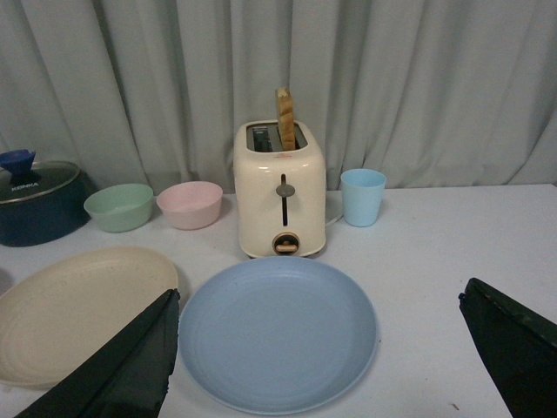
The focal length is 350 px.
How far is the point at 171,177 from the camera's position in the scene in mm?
702

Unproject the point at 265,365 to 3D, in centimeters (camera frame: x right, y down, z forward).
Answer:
(-1.6, 16.5, 37.6)

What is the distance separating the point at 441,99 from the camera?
2.055 ft

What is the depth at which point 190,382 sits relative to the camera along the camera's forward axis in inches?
14.45

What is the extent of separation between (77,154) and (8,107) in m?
0.13

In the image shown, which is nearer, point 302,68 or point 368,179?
point 302,68

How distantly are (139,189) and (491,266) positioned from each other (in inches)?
24.73

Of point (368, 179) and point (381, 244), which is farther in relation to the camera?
point (368, 179)

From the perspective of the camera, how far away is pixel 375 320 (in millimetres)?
397

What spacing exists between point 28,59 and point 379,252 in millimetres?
658

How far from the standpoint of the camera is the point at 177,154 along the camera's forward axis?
0.66 m

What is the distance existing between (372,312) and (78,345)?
0.35 meters

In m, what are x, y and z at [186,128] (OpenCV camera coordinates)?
(-0.173, -0.158, 0.646)

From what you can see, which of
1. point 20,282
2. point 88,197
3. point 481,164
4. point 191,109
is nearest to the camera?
point 20,282

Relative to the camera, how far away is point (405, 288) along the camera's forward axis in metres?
0.48

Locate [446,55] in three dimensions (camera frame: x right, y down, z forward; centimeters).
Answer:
(28.8, -27.1, 58.9)

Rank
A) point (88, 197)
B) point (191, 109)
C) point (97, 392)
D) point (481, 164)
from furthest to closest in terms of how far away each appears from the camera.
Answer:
point (481, 164) → point (88, 197) → point (191, 109) → point (97, 392)

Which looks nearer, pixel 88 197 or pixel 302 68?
pixel 302 68

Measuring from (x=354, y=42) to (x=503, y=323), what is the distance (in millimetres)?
594

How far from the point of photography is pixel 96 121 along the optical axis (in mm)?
623

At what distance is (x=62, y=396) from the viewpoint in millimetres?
62

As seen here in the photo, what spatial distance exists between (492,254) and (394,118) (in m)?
0.28

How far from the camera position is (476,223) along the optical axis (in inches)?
24.30
